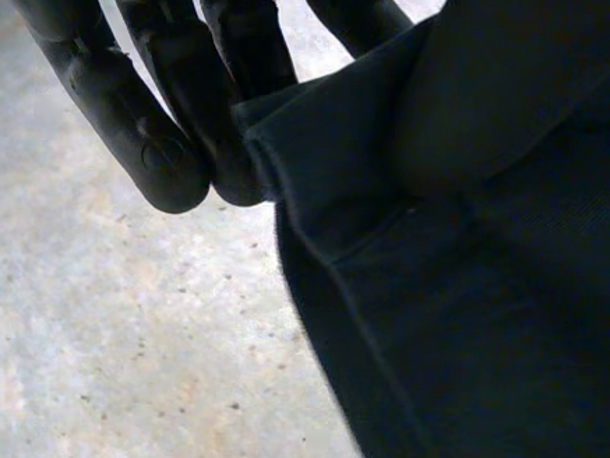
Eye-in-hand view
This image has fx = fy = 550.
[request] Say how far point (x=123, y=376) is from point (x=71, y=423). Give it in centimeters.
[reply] My estimate is 7.8 cm.
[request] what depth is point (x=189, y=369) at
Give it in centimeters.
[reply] About 64.8 cm.
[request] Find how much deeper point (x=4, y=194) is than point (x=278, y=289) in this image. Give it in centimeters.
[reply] Point (x=4, y=194) is farther by 18.2 cm.
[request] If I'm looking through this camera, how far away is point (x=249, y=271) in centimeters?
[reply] It's about 69.5 cm away.
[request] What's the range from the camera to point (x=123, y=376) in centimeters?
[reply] Estimated at 66.2 cm.
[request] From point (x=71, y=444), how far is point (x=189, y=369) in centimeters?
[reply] Approximately 15.8 cm.
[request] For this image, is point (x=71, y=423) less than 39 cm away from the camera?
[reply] No
